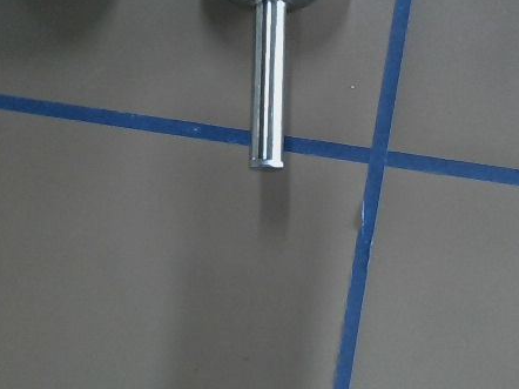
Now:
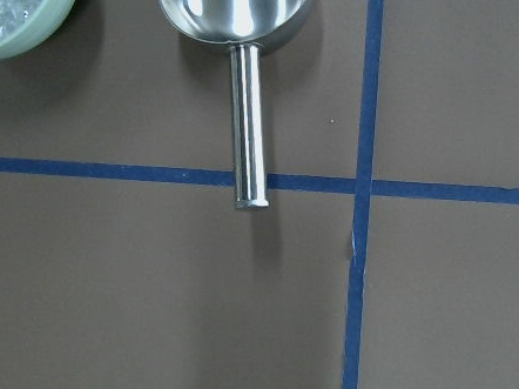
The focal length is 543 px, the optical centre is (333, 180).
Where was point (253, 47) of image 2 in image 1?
[280, 2]
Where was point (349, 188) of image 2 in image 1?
[363, 157]
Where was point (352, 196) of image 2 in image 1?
[366, 166]
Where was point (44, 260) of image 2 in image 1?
[45, 204]
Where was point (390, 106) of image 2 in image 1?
[413, 77]
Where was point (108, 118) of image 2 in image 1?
[121, 63]
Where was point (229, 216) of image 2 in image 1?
[239, 175]
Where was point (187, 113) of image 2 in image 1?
[203, 66]
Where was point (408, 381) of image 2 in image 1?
[406, 355]
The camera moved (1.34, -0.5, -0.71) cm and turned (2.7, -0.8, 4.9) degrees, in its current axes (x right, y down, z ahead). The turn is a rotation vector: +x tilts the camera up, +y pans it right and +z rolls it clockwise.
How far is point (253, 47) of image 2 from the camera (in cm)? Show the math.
Same point in image 1: (280, 2)
Lens distortion: small
Without the rotation = (280, 2) rotated by (-2.7, 0.8, -4.9) degrees = (275, 35)
Shift in x = 275 - 253 = 22 px
Pixels from centre = 275 - 333 = -58 px
Depth = (focal length * move right - pixels from centre * move ahead) / shift = (543 * 1.34 - (-58) * (-0.71)) / 22 = (727.62 - 41.18) / 22 = 686.44 / 22 = 31.2 cm
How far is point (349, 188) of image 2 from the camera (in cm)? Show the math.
Same point in image 1: (363, 157)
Lens distortion: small
Without the rotation = (363, 157) rotated by (-2.7, 0.8, -4.9) degrees = (370, 180)
Shift in x = 370 - 349 = 21 px
Pixels from centre = 370 - 333 = 37 px
Depth = (focal length * move right - pixels from centre * move ahead) / shift = (543 * 1.34 - 37 * (-0.71)) / 21 = (727.62 - (-26.27)) / 21 = 753.89 / 21 = 35.9 cm
